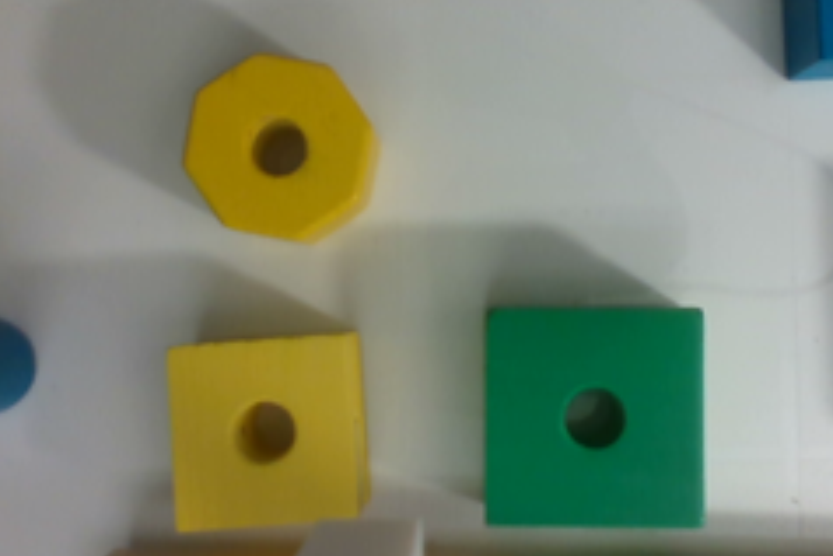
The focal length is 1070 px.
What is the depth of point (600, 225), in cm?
32.4
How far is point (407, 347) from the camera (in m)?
0.322
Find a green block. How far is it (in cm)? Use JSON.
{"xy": [596, 389], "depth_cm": 5.6}
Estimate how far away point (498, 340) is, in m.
0.086
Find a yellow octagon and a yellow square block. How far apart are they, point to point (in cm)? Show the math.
Yellow octagon: pixel (285, 148), depth ≈ 32.0 cm
Yellow square block: pixel (267, 410), depth ≈ 31.7 cm
Gap across the image ≈ 7.8 cm
Depth gap = 32.0 - 31.7 = 0.3 cm
Distance = √(gap across the image² + depth gap²) = √(7.8² + 0.3²) = 7.8 cm
